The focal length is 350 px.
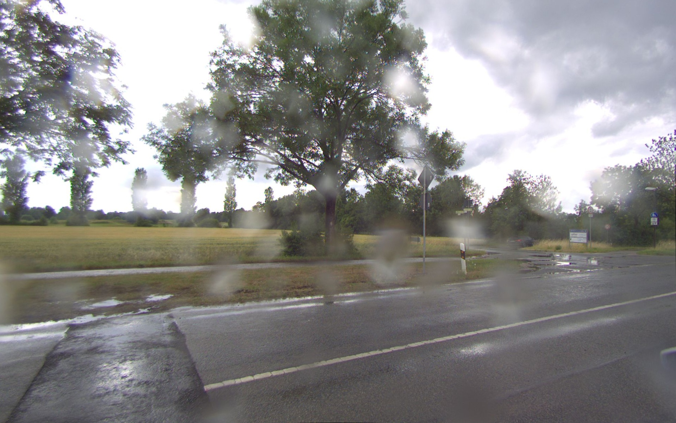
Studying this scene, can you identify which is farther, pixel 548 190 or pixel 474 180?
pixel 474 180

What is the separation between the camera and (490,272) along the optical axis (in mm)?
10964

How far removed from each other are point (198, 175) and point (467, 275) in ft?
34.9

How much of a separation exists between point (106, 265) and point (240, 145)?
7.08 metres

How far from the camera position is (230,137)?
15.4 meters

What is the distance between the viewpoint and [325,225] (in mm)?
18074

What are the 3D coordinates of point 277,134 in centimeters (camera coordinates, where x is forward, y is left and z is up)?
(1482, 270, 327)

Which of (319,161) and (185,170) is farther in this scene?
(319,161)

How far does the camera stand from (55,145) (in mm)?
14032

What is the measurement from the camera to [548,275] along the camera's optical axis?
10.2 metres

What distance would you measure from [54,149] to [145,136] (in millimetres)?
3276

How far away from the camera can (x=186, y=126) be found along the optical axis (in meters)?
16.0

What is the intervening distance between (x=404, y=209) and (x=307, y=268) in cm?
6105

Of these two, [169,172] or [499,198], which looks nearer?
[169,172]

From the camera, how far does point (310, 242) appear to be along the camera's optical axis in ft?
56.7

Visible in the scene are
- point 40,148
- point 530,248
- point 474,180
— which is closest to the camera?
point 40,148

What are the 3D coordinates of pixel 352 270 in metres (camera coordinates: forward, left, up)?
(10.80, -0.38, -1.68)

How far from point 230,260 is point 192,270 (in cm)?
336

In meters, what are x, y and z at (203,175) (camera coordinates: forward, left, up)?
(13.93, 5.51, 1.49)

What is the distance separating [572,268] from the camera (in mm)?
12357

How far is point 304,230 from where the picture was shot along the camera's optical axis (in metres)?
17.3

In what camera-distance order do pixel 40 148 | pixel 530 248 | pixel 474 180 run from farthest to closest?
1. pixel 474 180
2. pixel 530 248
3. pixel 40 148

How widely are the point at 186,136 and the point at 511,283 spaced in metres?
13.7
